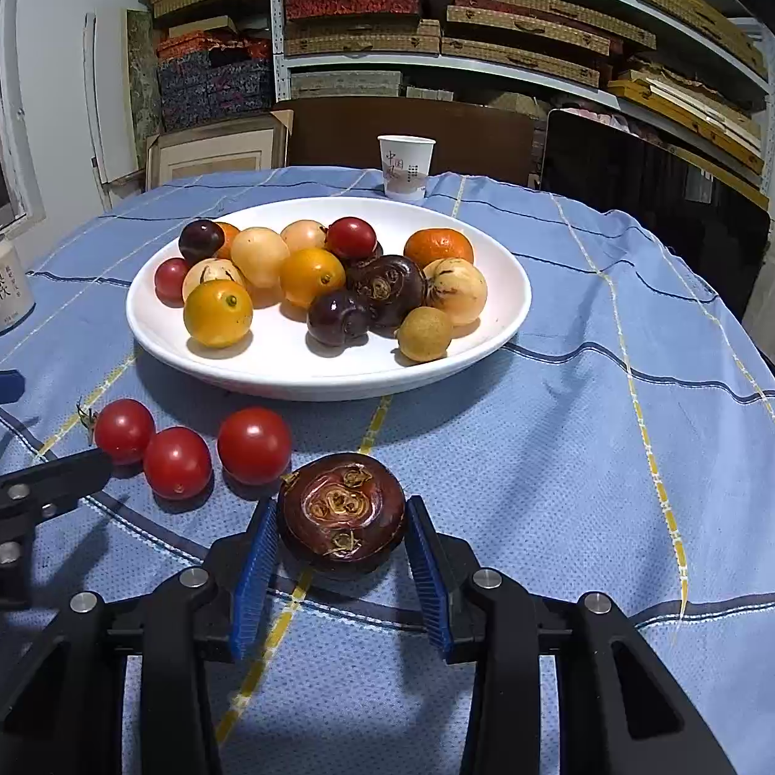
Which side of centre would the red tomato at (255, 438) appear on in a copy of this photo wrongly mirrored left-to-right once, left or right?
right
Knock the paper cup into the red tomato at (255, 438): which way does the red tomato at (255, 438) go on camera, right or left?
left
Comparing closeness to the camera, which of these claims is accurate: the red tomato at (255, 438) is nearer or the paper cup is nearer?
the red tomato is nearer
